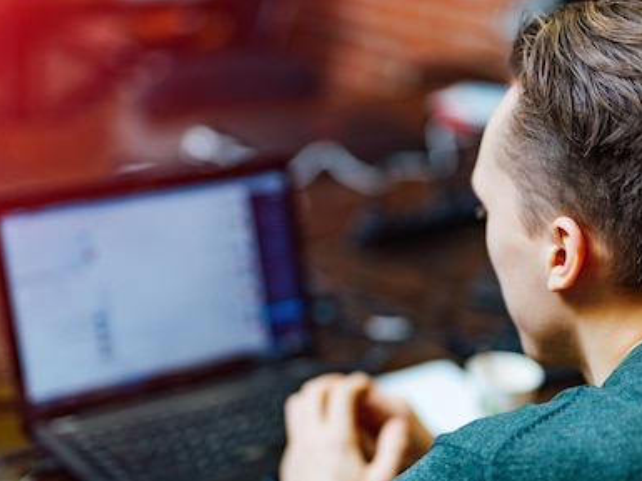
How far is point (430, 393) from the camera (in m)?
1.490
